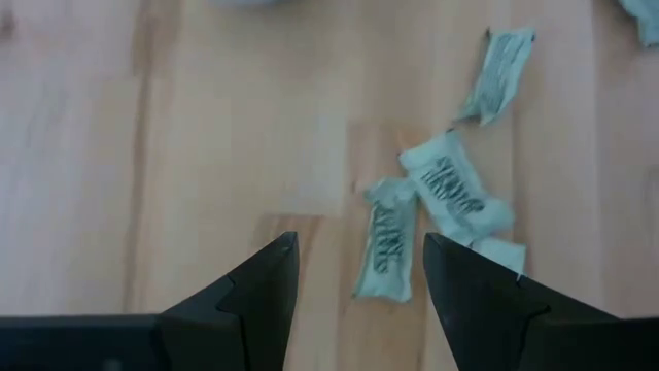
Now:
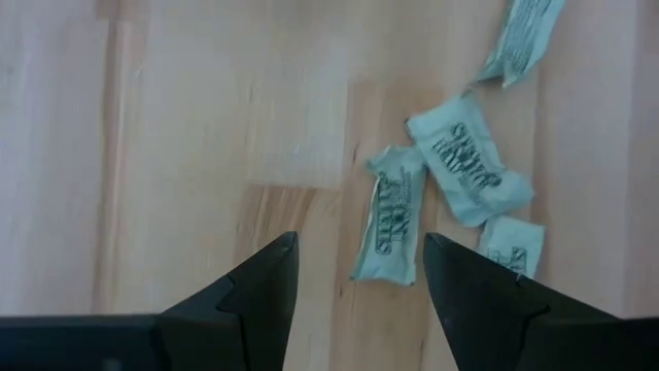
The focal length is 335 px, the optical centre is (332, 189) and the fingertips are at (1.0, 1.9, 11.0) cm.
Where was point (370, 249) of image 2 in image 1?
[369, 269]
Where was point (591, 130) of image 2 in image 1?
[563, 161]
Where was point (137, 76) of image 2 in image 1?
[164, 124]
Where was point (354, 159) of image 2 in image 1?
[353, 190]
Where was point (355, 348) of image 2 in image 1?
[358, 362]
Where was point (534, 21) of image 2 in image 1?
[505, 68]
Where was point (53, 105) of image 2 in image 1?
[89, 149]
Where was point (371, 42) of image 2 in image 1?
[364, 89]
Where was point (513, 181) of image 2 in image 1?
[495, 206]
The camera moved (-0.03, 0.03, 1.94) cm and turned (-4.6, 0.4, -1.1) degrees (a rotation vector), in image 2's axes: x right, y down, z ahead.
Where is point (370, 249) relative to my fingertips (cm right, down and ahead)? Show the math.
Match in image 1: (369, 269)
Lens distortion: small
Corrected for the turn = (369, 269) rotated by (4.6, -0.4, 1.1) degrees = (365, 242)
Shift in y = 242 - 249 = -7 px, too small to triangulate
Depth ≈ 14.2 cm
Right of the camera = (x - centre x) × depth / focal length = (370 - 332) × 14.2 / 335 = 1.6 cm
Down from the camera = (y - centre y) × depth / focal length = (249 - 189) × 14.2 / 335 = 2.5 cm
From the fingertips = (right, down, depth) - fingertips = (1.6, 2.5, 14.2) - (1.0, 1.9, 11.0) = (0.6, 0.6, 3.2) cm
Between the fingers? no
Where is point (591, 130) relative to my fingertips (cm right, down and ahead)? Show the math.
Match in image 1: (563, 161)
Lens distortion: small
Corrected for the turn = (563, 161) rotated by (4.6, -0.4, 1.1) degrees = (562, 138)
Shift in x = 562 - 591 = -29 px
Pixels from centre = 562 - 332 = 230 px
Depth = (focal length × move right - pixels from centre × move ahead) / shift = (335 × (-0.03) - 230 × 1.94) / (-29) = (-10.05 - 446.2) / (-29) = -456.25 / (-29) = 15.7 cm
Right of the camera ≈ 12.3 cm
Down from the camera ≈ -2.8 cm
From the fingertips = (right, down, depth) - fingertips = (12.3, -2.8, 15.7) - (1.0, 1.9, 11.0) = (11.3, -4.7, 4.7) cm
Between the fingers? no
